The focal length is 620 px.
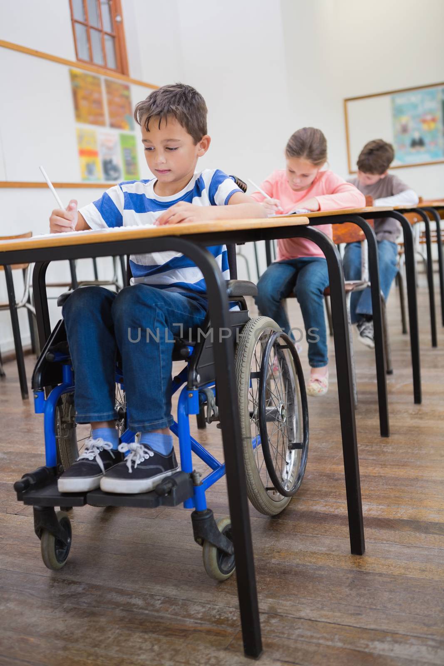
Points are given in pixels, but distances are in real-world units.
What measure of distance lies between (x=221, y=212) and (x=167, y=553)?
2.25ft

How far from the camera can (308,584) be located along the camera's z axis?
1090 mm

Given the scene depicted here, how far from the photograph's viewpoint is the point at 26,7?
422cm

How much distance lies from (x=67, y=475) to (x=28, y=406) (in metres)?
1.64

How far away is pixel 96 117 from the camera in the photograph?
4.78 metres

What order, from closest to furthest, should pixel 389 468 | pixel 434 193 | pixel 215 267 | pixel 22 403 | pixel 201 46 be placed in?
pixel 215 267 → pixel 389 468 → pixel 22 403 → pixel 201 46 → pixel 434 193

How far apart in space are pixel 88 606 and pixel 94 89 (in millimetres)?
4429

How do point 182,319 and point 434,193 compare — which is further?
point 434,193

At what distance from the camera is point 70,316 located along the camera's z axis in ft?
3.74

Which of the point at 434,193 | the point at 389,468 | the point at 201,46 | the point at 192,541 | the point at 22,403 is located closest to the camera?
the point at 192,541

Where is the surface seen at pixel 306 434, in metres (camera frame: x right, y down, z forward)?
(0.20, 0.25, 1.51)

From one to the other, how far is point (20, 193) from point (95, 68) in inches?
54.5

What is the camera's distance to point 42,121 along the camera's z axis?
425 centimetres

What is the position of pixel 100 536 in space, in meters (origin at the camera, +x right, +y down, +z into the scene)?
(-0.27, 0.44, 1.35)

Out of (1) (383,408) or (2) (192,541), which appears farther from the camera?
(1) (383,408)

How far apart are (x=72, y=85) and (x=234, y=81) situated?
1945mm

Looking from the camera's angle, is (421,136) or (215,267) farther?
(421,136)

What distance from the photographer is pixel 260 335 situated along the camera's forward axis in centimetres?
126

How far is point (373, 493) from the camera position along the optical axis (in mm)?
1450

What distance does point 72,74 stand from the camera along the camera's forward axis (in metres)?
4.54

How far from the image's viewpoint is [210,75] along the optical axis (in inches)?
237

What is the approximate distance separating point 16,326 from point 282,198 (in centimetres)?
135

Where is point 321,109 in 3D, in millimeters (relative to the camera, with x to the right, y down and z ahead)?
(1068, -2401, 6664)
